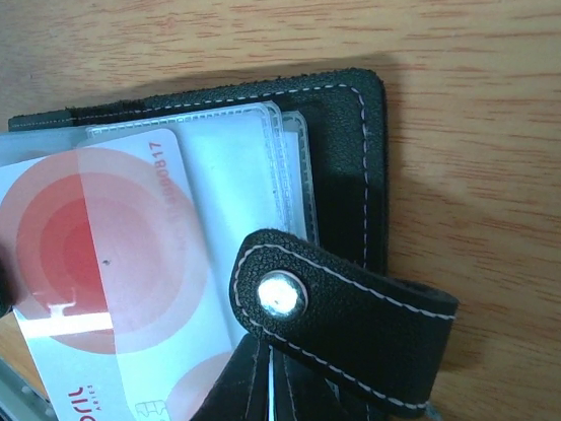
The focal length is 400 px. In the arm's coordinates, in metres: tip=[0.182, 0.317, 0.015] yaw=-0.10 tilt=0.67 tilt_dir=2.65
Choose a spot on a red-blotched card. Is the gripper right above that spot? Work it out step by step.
Red-blotched card: pixel (89, 307)
Spot straight below the gripper: (289, 341)
Offset right in the image ≈ -0.043 m
Offset up in the image ≈ 0.008 m
Image right, in the arm's axes = (cos(yaw), sin(yaw)) = (cos(-0.10), sin(-0.10)) = (0.995, -0.100)
Image up, in the arm's axes = (-sin(yaw), cos(yaw)) = (0.100, 0.995)
Move = offset right * image right + offset up * image up = -0.043 * (0.995, -0.100) + 0.008 * (0.100, 0.995) = (-0.042, 0.012) m
Target = tip + move = (0.182, 0.317) + (-0.042, 0.012) = (0.140, 0.329) m
Length of the move = sqrt((-0.042)^2 + 0.012^2) = 0.044 m
Lined up (within 0.02 m)? 0.044 >= 0.02, so no
